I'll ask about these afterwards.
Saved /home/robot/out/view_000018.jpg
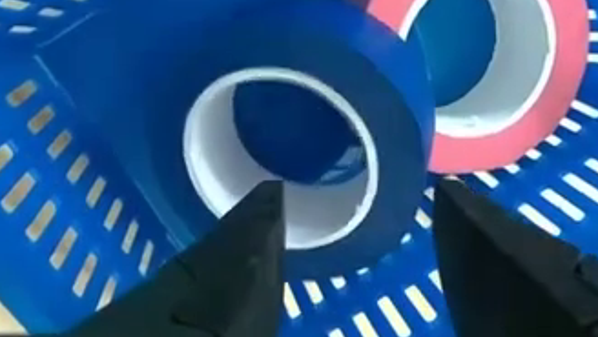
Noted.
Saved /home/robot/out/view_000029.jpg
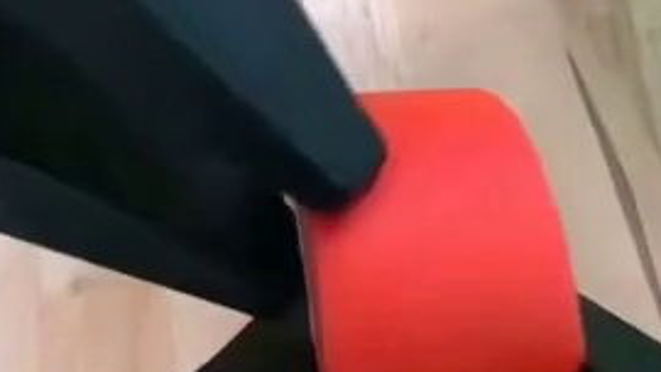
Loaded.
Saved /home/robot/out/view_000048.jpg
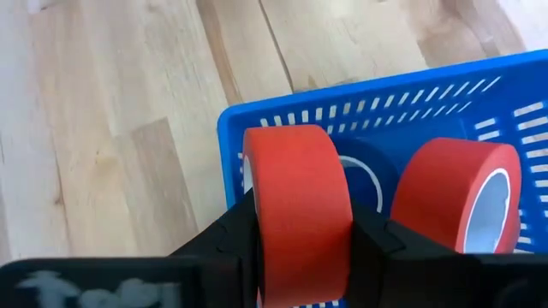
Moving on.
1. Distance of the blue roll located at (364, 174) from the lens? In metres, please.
0.172 m from the camera.
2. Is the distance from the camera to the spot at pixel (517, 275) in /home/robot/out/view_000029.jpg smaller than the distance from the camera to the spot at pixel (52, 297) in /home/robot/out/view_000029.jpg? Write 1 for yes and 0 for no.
1
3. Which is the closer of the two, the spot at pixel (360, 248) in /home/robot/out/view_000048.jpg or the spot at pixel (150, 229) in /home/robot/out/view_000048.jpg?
The nearer one is the spot at pixel (360, 248) in /home/robot/out/view_000048.jpg.
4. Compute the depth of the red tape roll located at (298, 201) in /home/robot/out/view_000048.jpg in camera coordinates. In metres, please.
The depth is 0.074 m.
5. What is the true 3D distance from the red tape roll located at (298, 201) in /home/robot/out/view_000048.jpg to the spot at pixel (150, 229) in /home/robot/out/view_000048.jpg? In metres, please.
Looks like 0.146 m.
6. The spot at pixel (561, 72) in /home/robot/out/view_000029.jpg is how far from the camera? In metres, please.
Close to 0.222 m.
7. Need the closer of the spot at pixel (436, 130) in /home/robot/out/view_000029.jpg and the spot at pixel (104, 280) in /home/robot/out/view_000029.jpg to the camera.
Going with the spot at pixel (436, 130) in /home/robot/out/view_000029.jpg.
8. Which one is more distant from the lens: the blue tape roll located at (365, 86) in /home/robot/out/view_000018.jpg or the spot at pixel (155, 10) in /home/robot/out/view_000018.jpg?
The spot at pixel (155, 10) in /home/robot/out/view_000018.jpg is further.
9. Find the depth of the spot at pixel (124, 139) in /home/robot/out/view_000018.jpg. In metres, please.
About 0.155 m from the camera.
